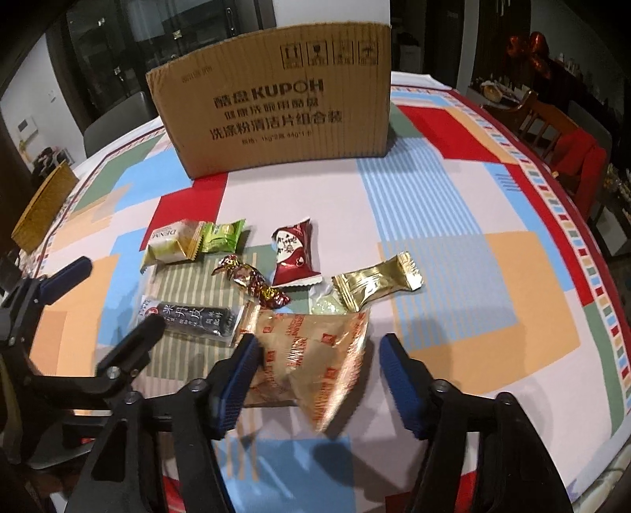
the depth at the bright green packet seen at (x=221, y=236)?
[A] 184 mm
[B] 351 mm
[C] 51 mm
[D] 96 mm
A
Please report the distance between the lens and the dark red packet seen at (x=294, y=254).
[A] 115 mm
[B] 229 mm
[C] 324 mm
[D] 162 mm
D
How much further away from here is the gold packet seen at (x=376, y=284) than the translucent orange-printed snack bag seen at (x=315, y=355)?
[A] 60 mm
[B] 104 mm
A
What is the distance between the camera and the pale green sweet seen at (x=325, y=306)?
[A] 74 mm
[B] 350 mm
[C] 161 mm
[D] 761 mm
C
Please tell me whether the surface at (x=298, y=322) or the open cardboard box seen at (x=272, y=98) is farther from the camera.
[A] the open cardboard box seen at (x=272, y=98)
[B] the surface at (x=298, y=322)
A
